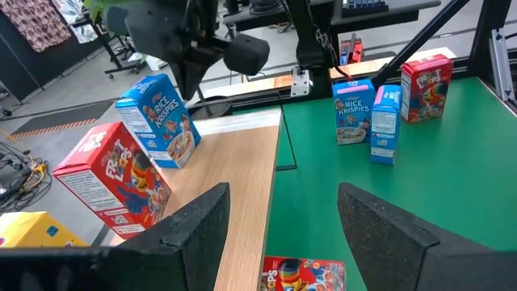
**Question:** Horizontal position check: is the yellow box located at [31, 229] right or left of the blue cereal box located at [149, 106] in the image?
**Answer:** left

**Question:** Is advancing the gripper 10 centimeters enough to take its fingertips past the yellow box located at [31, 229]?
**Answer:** yes

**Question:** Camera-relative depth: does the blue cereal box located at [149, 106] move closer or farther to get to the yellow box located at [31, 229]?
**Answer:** closer

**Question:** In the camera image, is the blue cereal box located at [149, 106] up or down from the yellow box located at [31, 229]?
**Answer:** up

